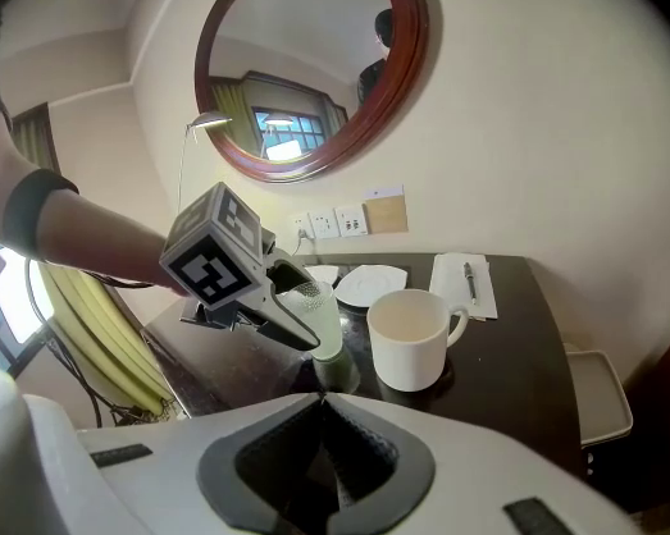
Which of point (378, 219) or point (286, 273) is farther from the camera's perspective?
point (378, 219)

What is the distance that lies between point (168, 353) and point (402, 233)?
68.6cm

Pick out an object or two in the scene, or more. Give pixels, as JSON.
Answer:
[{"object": "mug", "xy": [410, 335]}]

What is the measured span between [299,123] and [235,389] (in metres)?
0.629

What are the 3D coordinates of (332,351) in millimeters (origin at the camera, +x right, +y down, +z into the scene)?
(-3, 118, 254)

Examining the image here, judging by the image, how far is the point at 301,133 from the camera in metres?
0.479

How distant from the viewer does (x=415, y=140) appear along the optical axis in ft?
1.245

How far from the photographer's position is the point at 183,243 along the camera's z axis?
4.68 inches

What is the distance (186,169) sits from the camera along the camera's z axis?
32.01 inches

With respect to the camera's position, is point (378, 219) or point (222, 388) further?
point (378, 219)

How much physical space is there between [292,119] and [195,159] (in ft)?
2.022

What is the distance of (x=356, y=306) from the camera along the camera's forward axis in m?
0.345

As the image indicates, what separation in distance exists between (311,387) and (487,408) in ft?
0.701

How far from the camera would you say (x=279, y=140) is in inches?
20.36

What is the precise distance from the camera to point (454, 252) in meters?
0.451

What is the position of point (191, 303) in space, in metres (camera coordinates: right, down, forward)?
(-0.179, 0.041, 0.202)

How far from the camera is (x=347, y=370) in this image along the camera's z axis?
0.778 feet

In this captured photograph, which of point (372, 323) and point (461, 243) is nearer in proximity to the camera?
point (372, 323)
